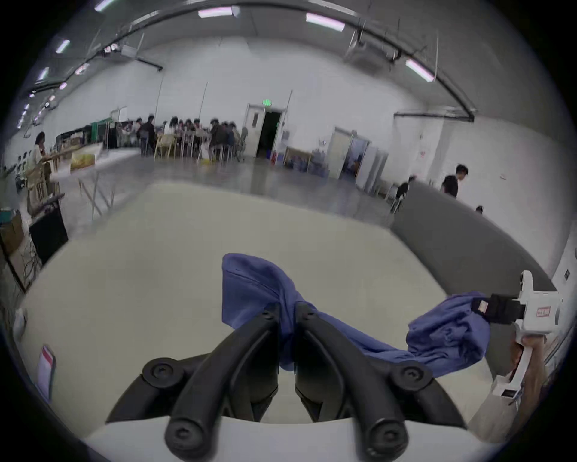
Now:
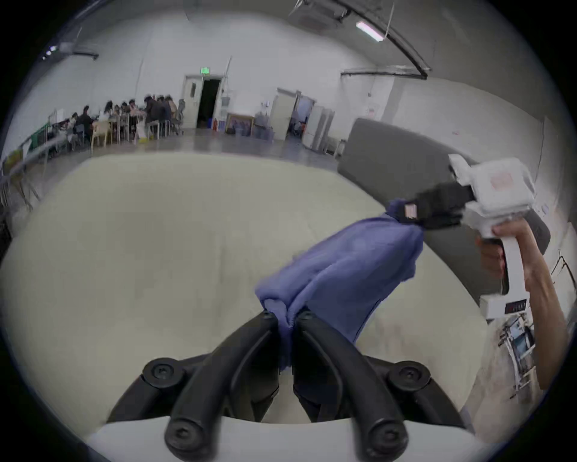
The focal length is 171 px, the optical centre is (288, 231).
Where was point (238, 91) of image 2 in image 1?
[297, 126]
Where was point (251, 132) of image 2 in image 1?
[308, 168]
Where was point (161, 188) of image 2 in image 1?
[248, 241]
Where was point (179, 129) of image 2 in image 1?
[240, 156]
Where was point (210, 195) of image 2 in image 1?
[291, 256]
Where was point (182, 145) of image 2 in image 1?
[242, 173]
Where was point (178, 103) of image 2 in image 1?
[241, 131]
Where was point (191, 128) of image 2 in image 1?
[252, 156]
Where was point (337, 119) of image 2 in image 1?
[390, 160]
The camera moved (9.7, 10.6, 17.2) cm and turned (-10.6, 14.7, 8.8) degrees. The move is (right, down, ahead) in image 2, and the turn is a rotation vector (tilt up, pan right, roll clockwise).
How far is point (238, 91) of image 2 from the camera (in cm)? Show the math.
Same point in image 1: (297, 126)
Lens distortion: too large to triangulate
Depth: about 472.2 cm
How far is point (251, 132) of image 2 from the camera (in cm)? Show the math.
Same point in image 1: (308, 168)
Lens distortion: too large to triangulate
Depth: about 539.1 cm
